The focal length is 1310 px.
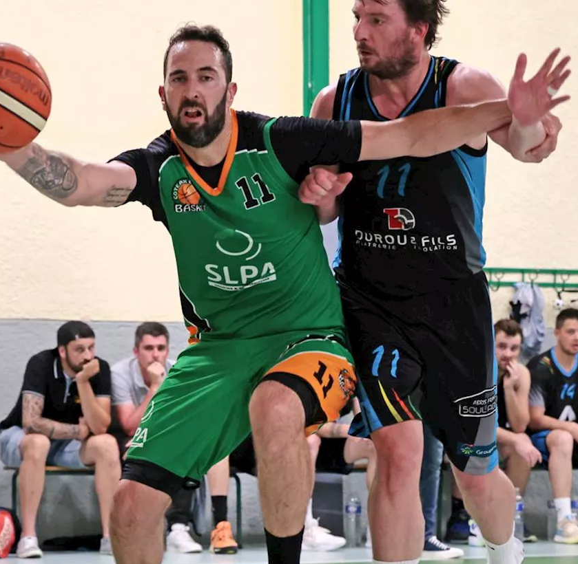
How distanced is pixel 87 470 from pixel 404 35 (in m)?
5.46

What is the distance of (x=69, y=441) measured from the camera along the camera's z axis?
9063 mm

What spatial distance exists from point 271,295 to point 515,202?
7.36 m

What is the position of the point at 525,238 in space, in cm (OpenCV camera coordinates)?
(200, -37, 1120)

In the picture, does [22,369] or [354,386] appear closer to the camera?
[354,386]

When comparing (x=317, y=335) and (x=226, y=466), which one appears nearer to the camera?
(x=317, y=335)

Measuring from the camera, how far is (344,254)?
452 cm

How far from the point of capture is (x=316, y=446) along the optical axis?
9.38 metres

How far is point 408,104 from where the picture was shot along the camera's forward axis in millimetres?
4412

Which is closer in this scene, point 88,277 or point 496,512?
point 496,512

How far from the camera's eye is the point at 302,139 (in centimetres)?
413

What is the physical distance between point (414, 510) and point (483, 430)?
44 centimetres

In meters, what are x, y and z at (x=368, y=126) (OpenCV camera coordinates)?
(0.25, -0.49, 4.13)

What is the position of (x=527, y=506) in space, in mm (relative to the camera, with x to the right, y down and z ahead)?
(1941, 1832, 10694)

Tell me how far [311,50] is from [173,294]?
7.40 ft

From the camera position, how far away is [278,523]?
154 inches

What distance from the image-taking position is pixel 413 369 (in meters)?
4.26

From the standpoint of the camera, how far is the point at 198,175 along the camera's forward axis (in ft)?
13.7

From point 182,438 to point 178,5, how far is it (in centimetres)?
693

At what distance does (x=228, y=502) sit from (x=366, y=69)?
5.76 m

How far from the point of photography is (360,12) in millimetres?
4440
